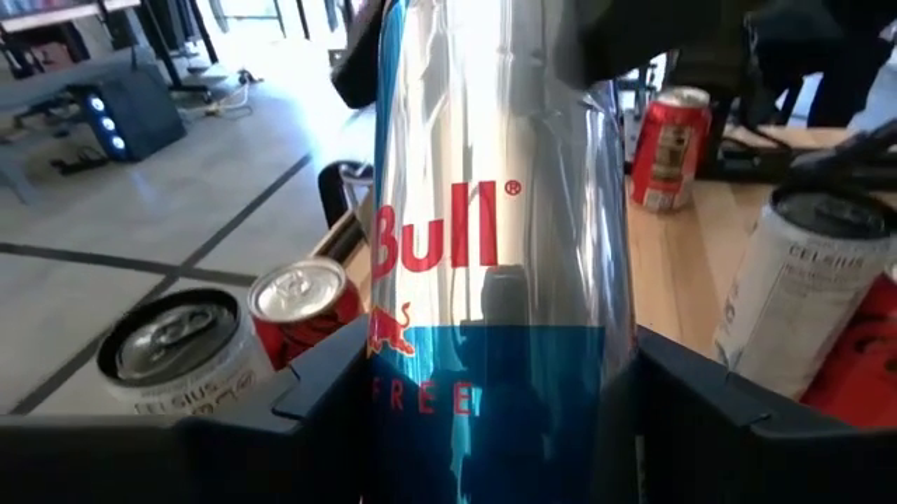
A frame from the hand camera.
the red can at <677, 116> grip opening:
6.5 cm
the red can at <677, 116> camera range:
43.8 cm
direct distance the silver can at <182, 359>–the red can at <677, 116>:
45.2 cm
the silver can at <182, 359> camera depth:
17.3 cm
